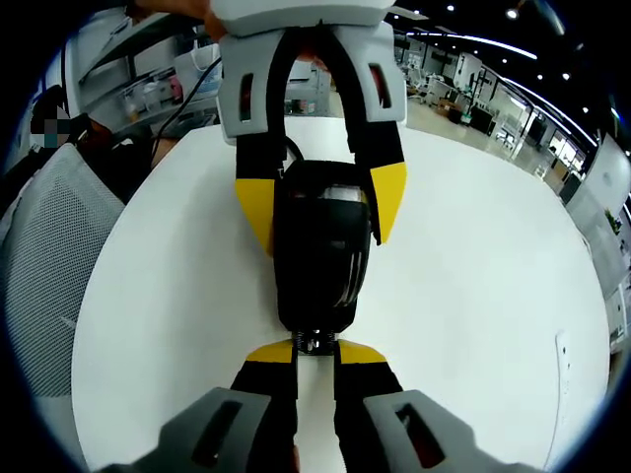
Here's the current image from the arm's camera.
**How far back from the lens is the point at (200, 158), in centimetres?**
26.0 centimetres

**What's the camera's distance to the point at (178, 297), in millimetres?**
136 millimetres

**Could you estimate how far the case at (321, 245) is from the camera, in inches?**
3.3 inches

